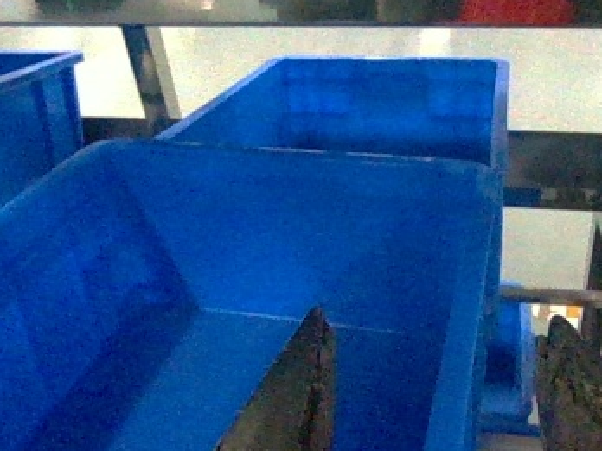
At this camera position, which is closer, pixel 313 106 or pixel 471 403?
pixel 471 403

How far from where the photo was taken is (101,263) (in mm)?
588

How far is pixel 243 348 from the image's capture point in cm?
59.3

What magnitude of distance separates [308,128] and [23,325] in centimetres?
56.8

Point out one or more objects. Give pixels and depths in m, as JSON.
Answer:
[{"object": "large blue box", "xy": [154, 266], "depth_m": 0.633}]

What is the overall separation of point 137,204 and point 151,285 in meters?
0.083

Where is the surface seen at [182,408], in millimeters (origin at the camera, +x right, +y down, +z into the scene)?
(-88, 137, 544)

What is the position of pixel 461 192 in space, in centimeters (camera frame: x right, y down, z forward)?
(11.7, -2.4, 50.0)

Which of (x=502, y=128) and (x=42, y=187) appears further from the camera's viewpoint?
(x=502, y=128)

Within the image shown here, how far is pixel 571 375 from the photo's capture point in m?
0.081

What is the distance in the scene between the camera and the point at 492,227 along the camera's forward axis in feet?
1.426

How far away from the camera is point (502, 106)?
0.746 m

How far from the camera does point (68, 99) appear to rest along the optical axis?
3.494 ft

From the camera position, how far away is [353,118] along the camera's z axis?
97.7 centimetres

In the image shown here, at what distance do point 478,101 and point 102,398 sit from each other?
61.7 cm

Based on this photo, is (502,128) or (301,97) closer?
(502,128)

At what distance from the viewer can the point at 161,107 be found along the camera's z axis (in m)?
1.032

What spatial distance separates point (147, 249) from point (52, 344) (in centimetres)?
11.7
